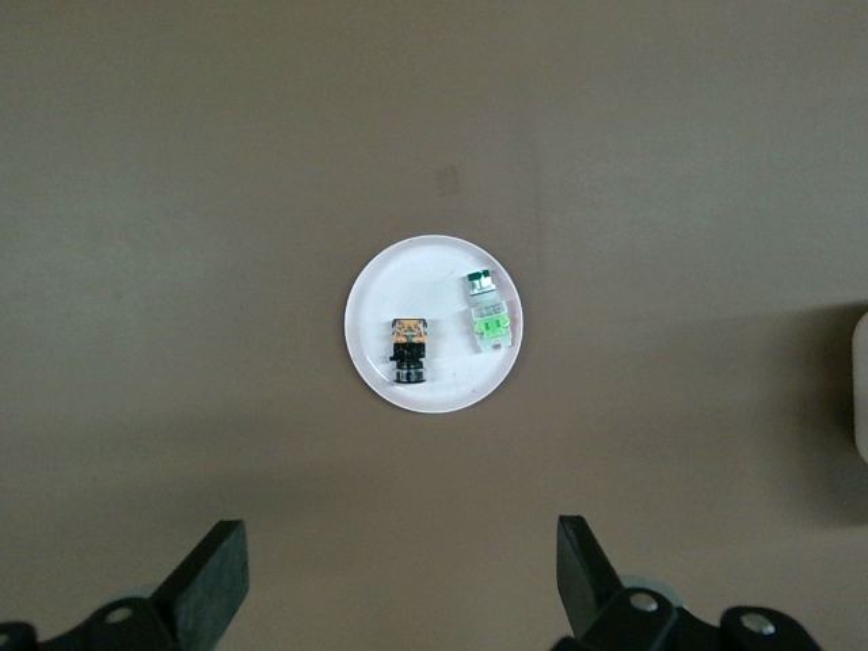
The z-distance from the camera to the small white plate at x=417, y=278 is 55.2 centimetres.
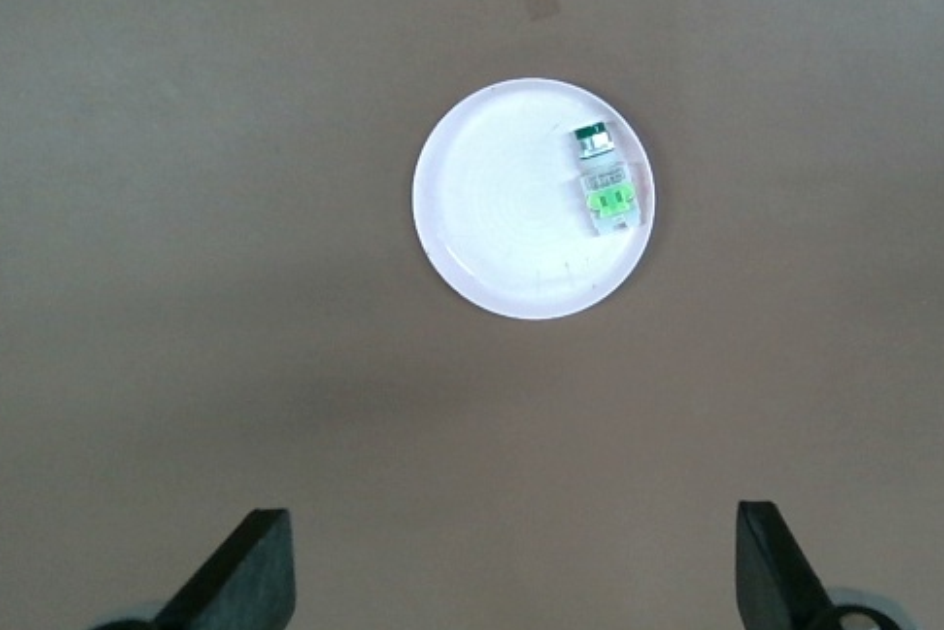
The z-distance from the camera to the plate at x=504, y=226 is 58.8 centimetres.
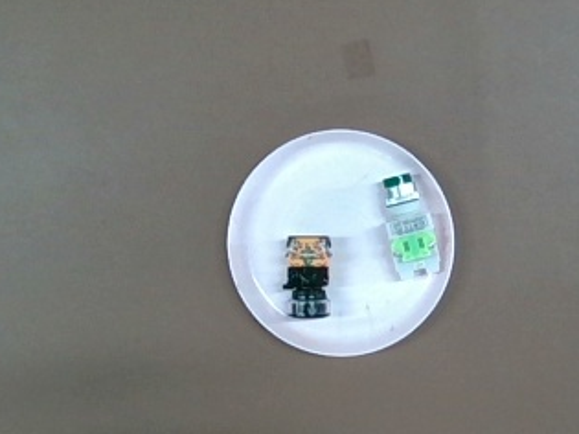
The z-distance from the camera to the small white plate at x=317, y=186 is 58.9 centimetres.
